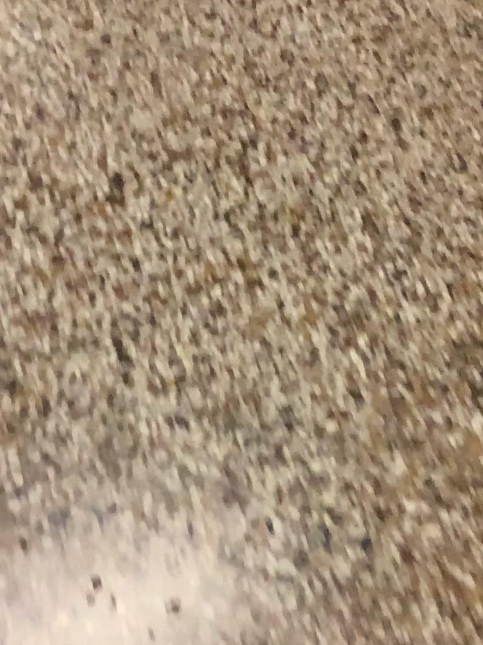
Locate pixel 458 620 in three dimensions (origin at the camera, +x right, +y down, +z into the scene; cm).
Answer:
(28, 38, 124)

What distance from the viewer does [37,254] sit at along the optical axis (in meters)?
1.57

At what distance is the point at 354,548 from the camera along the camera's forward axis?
130cm

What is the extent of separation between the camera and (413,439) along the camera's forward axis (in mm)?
1406

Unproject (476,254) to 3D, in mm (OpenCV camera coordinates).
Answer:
(398, -116, 1645)

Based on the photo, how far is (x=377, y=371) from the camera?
1475mm

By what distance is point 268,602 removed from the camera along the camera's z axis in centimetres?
124

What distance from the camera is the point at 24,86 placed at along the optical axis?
1.83 m

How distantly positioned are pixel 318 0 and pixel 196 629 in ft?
4.61

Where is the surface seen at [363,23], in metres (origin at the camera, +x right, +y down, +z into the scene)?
(0.26, -0.63, 2.04)

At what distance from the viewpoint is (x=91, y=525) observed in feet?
4.22

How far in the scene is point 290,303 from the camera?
1549 millimetres

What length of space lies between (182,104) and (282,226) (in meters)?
0.36

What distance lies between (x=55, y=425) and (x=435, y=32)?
3.97 feet

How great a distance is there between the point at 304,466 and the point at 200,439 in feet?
0.50

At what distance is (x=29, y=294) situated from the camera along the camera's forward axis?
1518 millimetres

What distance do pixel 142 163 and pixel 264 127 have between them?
250mm
